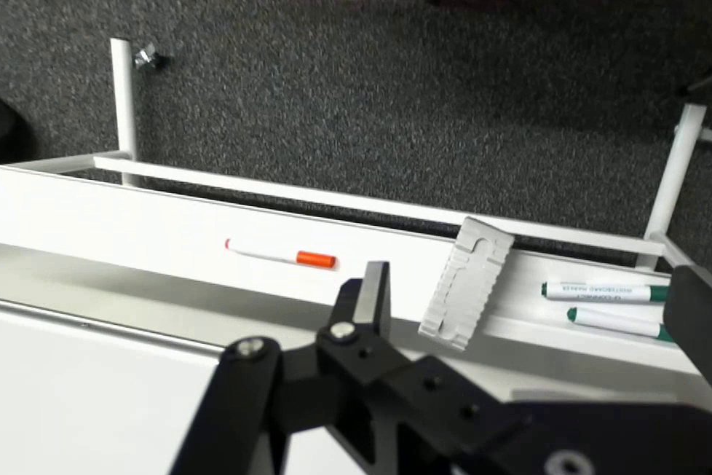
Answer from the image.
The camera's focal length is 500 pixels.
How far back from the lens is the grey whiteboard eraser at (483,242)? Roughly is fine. I'd estimate 50 cm.
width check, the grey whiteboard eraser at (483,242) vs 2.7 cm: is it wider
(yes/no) Yes.
